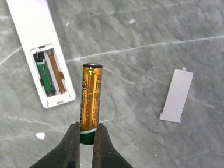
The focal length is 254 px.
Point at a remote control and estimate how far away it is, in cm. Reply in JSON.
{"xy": [35, 42], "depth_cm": 24.1}
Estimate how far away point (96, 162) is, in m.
0.090
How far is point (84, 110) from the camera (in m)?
0.132
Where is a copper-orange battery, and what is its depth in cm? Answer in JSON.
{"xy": [90, 97], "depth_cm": 12.9}
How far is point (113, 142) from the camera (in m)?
0.300
